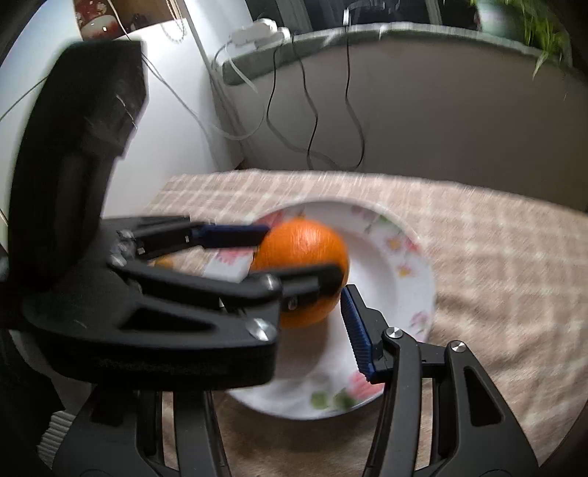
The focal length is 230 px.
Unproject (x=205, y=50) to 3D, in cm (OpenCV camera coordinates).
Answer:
(-25.3, -51.2, 44.5)

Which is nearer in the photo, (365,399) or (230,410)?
(365,399)

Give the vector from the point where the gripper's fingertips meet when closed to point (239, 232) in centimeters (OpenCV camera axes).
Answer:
(-4.0, -3.6, 2.5)

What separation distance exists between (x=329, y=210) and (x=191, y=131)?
1.611 ft

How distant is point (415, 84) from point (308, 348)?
0.49m

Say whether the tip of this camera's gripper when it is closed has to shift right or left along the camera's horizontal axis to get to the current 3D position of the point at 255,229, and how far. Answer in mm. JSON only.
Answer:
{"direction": "left", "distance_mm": 29}

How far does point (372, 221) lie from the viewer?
0.18m

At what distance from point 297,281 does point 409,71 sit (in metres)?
0.48

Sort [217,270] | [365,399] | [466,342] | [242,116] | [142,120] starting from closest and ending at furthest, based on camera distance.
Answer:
[365,399] → [466,342] → [217,270] → [142,120] → [242,116]

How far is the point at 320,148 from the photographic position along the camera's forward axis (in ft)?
1.81

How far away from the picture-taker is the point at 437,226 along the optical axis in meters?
0.19

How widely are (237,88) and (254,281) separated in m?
0.61

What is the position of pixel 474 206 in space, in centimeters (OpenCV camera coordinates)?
(19.5, -2.7, 18.8)

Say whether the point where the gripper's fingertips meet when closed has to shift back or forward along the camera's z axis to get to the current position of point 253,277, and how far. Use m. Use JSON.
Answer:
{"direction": "back", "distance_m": 0.045}

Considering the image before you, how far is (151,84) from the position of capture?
362 mm

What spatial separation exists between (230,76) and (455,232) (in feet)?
1.97

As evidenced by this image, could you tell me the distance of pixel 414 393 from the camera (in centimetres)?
4.6

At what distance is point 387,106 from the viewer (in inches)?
16.14

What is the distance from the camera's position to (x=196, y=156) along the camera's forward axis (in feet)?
1.76

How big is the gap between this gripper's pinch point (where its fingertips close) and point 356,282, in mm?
62

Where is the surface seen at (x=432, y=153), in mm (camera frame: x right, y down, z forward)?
(325, -186, 441)

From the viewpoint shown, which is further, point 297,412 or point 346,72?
point 346,72

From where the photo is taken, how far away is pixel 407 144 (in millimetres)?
459

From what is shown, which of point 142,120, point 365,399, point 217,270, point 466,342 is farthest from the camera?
point 142,120

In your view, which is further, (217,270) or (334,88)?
(334,88)

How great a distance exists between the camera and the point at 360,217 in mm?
187

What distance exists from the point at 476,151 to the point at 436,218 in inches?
14.79
